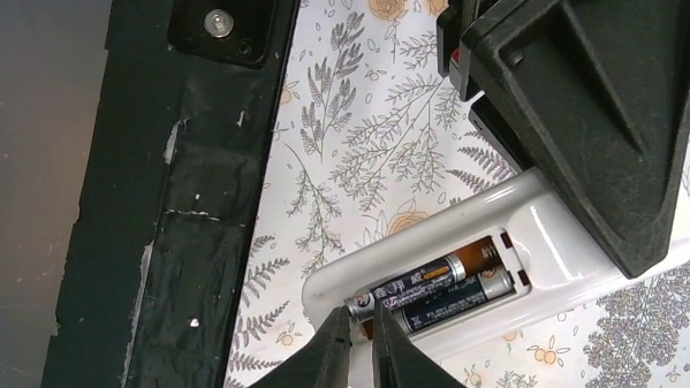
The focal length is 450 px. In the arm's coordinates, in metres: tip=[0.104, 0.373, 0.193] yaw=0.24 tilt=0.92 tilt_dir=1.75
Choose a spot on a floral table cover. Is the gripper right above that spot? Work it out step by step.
Floral table cover: at (377, 150)
Going straight down, the gripper lands at: (359, 314)
Gap right in the picture ≈ 0.023 m
Gap up in the picture ≈ 0.106 m
Picture right, in the arm's axes = (cos(yaw), sin(yaw)) = (cos(0.24), sin(0.24)) = (0.971, 0.238)
Picture up, in the arm's axes = (-sin(yaw), cos(yaw)) = (-0.238, 0.971)
Move = gap right × picture right + gap up × picture up = 0.023 × (0.971, 0.238) + 0.106 × (-0.238, 0.971) = (-0.003, 0.108) m
New position = tip + move = (0.104, 0.373) + (-0.003, 0.108) = (0.101, 0.481) m
Length of the move = √((-0.003)² + 0.108²) = 0.108 m
Lined up (within 0.02 m)? 0.108 ≥ 0.02, so no
